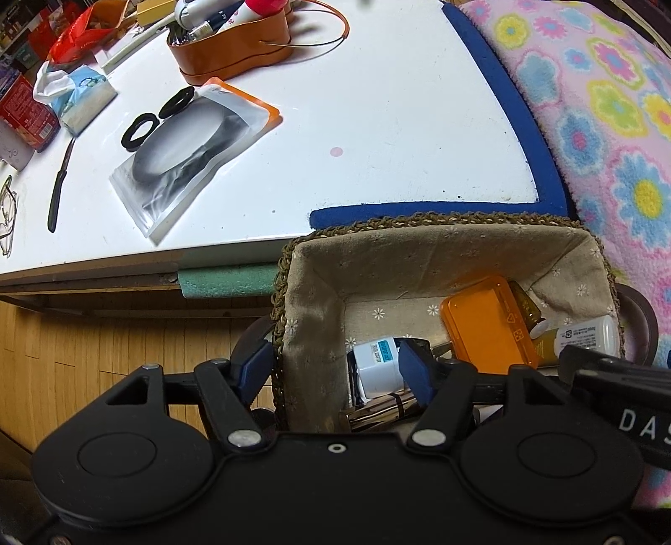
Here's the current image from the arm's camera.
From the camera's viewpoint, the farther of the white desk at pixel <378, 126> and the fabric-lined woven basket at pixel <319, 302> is the white desk.
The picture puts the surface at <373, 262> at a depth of 0.20 metres.
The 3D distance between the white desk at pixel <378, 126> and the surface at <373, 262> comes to 0.12 metres.
